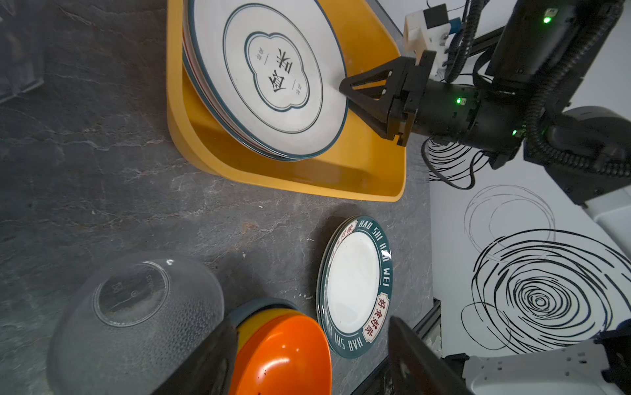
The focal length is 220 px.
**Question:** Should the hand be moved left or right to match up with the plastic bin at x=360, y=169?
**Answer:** Right

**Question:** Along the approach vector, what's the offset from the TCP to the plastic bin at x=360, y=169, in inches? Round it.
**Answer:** Approximately 13 in

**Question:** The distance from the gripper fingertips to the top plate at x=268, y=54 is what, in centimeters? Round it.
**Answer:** Approximately 25 cm

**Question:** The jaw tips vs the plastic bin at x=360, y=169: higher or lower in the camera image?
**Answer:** Lower

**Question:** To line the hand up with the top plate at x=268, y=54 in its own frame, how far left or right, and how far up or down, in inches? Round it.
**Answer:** 2 in left, 4 in up

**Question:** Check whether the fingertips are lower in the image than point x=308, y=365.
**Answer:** No

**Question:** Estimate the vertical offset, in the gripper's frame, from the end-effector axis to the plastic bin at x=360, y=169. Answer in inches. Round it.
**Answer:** 2 in down

